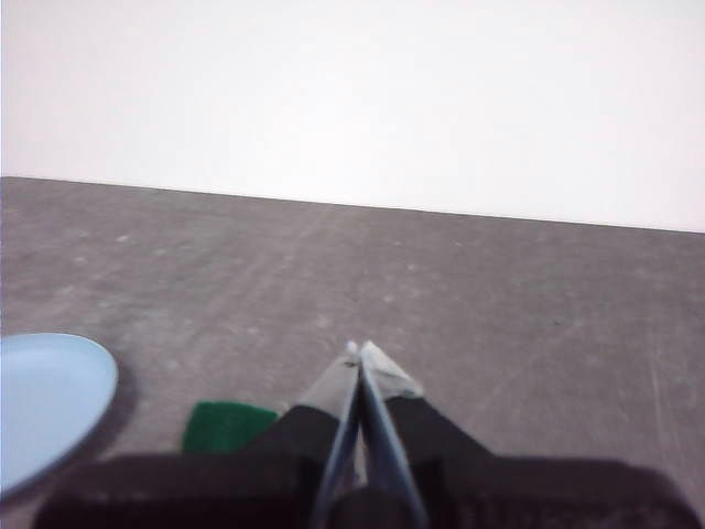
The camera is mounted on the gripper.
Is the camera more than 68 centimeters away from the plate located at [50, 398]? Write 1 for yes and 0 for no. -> 0
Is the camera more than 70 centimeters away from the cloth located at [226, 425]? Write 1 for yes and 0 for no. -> 0
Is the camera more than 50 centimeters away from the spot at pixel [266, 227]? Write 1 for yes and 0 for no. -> 1
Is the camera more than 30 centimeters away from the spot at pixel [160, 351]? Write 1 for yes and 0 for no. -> 1
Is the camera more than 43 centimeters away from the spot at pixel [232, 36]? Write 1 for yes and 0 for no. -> 1
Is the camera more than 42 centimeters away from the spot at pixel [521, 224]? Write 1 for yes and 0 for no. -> 1
